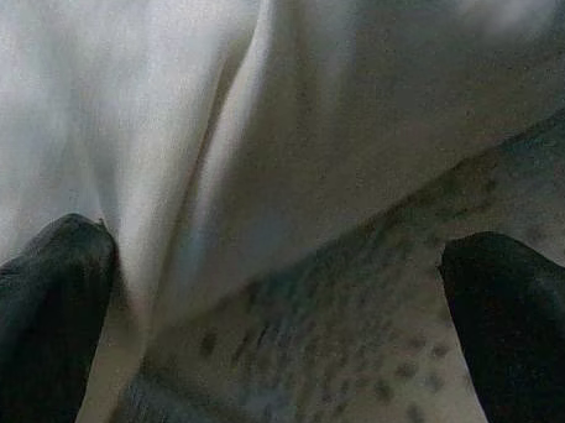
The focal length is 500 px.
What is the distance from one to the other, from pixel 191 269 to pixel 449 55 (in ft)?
0.259

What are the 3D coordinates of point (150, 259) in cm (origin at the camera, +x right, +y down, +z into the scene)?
(-2.5, 0.9, 9.2)

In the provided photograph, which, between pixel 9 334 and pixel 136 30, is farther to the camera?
pixel 136 30

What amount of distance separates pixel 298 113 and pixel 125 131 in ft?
0.112

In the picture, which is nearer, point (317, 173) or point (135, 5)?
point (135, 5)

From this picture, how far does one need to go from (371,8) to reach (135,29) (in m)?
0.046

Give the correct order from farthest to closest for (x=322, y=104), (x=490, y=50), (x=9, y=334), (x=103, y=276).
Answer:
(x=490, y=50) > (x=322, y=104) > (x=103, y=276) > (x=9, y=334)

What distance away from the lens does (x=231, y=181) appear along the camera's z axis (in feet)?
0.314

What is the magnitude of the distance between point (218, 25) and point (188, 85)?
0.040 ft

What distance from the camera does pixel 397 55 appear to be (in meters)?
0.113

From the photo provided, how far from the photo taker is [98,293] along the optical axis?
0.271 feet

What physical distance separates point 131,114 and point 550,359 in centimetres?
7.7

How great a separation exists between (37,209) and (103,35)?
0.035 m

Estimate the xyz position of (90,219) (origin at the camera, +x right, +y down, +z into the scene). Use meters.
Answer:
(-0.036, 0.002, 0.091)

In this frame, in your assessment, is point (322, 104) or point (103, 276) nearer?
point (103, 276)

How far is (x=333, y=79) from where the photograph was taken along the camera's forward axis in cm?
10.3

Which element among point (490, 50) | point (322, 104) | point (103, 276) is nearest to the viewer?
point (103, 276)

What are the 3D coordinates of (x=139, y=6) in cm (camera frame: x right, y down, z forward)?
(-2.7, -3.9, 9.4)

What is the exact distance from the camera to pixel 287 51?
0.302ft

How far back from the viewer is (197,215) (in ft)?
0.314

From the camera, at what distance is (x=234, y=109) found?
0.090 metres

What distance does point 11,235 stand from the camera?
9.0 cm

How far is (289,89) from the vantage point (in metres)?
0.096
